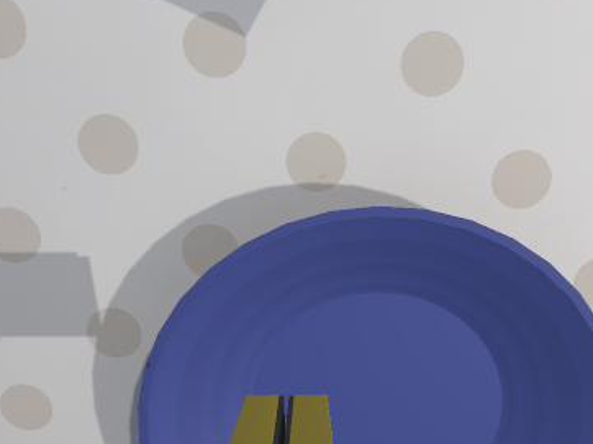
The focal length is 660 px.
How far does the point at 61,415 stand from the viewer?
0.764 feet

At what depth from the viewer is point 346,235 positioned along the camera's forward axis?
0.614 feet

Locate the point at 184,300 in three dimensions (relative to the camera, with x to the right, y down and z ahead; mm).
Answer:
(-32, 23, 193)

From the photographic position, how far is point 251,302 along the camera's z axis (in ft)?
0.660

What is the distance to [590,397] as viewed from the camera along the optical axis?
0.643ft

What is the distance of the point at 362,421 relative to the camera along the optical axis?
0.221 metres

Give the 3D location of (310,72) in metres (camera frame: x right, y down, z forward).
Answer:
(0.004, -0.043, 0.194)

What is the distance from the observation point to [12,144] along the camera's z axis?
206 millimetres

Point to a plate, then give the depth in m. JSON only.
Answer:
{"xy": [408, 376], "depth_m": 0.214}

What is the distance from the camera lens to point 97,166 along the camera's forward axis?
8.12 inches

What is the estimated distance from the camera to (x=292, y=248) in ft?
0.621

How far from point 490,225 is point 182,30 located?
0.356ft
